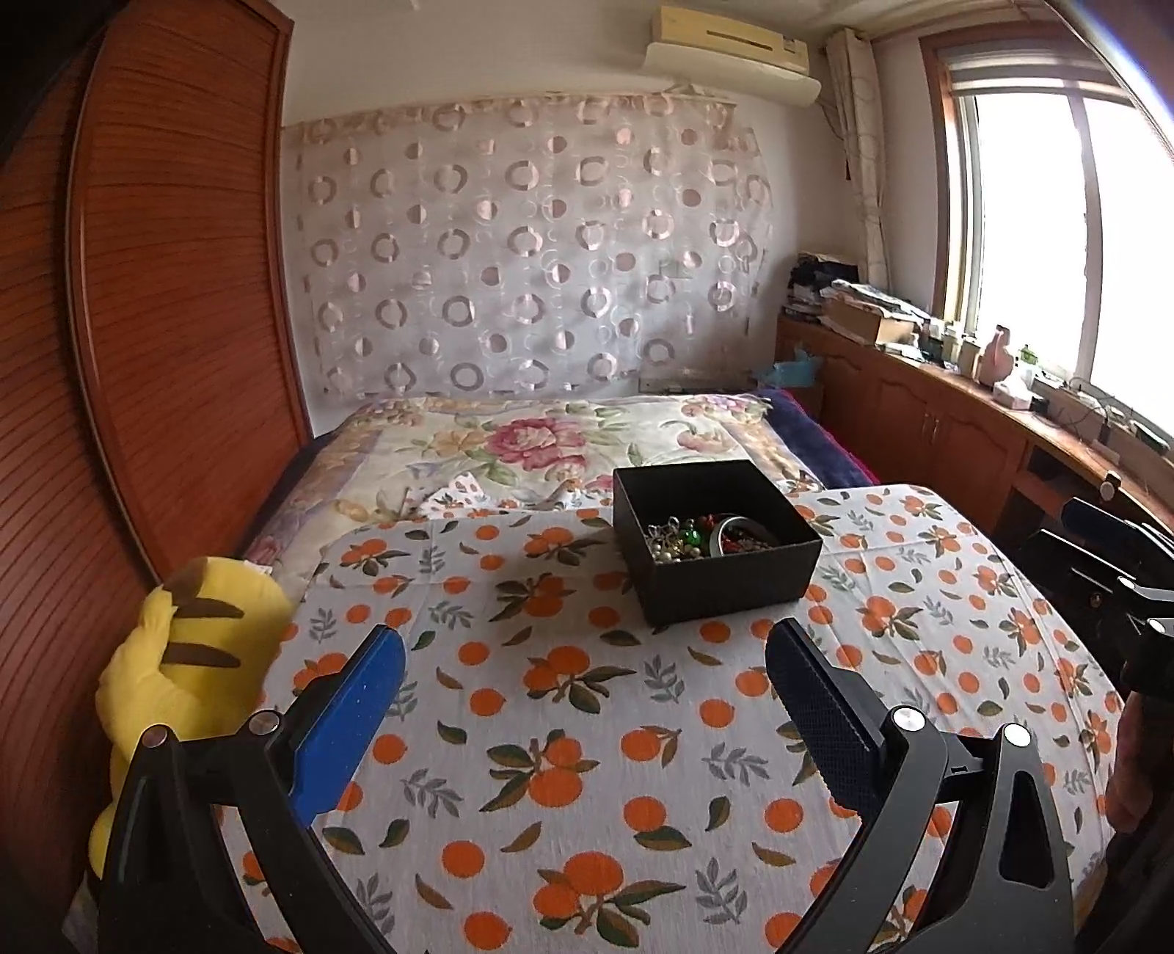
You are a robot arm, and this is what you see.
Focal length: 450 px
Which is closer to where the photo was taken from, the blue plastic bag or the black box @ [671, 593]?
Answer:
The black box
